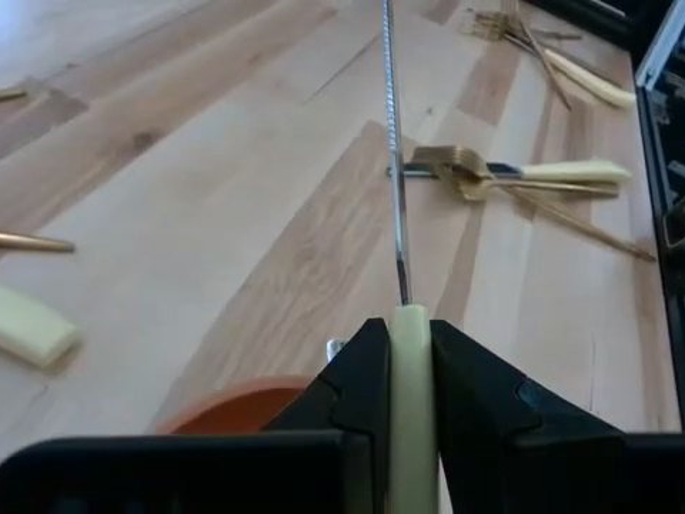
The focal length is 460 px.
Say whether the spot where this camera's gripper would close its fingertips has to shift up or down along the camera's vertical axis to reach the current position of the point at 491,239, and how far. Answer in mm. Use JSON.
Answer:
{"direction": "up", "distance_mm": 31}

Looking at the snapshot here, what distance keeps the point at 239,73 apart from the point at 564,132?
288mm

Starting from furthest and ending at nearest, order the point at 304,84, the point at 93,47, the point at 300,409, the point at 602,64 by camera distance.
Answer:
1. the point at 602,64
2. the point at 304,84
3. the point at 93,47
4. the point at 300,409

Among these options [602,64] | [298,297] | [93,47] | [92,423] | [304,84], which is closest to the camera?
[92,423]

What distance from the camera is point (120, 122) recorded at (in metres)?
0.26

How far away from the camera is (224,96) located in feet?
1.00

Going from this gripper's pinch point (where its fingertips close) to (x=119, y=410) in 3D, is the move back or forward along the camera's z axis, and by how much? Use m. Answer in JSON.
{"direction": "forward", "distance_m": 0.061}

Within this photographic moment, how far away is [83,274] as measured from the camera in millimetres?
200

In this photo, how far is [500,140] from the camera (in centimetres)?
36.9

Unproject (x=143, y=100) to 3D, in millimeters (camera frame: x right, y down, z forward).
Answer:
(-118, -93, 280)

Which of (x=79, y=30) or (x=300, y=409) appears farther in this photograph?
(x=79, y=30)

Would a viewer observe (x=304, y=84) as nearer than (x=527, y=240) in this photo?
No

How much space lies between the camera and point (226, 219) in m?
0.24

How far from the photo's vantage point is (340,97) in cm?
34.2

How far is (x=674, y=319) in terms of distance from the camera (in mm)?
286

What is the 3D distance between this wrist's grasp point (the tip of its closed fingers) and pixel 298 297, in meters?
0.12

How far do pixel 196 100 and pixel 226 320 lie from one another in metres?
0.16

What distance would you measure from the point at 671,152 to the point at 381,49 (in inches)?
19.23

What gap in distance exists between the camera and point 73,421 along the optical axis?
0.16 m

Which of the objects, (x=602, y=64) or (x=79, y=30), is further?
(x=602, y=64)

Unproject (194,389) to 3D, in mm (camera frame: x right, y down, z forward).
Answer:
(-57, 51, 182)

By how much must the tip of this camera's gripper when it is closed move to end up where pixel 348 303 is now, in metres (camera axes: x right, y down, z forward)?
(-0.012, 0.003, 0.119)

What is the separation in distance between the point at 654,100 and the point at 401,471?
0.62 metres

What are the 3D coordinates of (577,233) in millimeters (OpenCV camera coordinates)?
(166, -17, 317)

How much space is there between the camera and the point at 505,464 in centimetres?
6.0

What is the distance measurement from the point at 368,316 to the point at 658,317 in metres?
0.20

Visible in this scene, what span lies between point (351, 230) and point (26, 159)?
0.16 m
